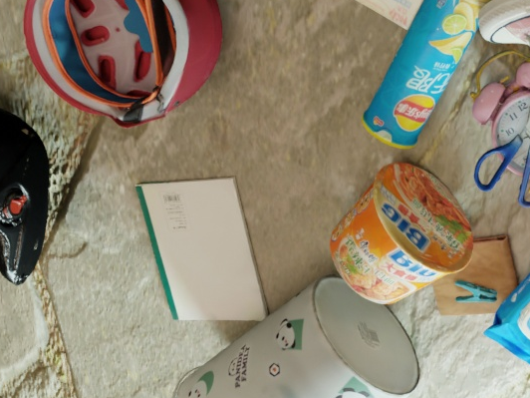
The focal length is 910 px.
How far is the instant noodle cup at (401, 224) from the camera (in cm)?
108.8
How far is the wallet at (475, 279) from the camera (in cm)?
114.9
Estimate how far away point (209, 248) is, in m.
1.241
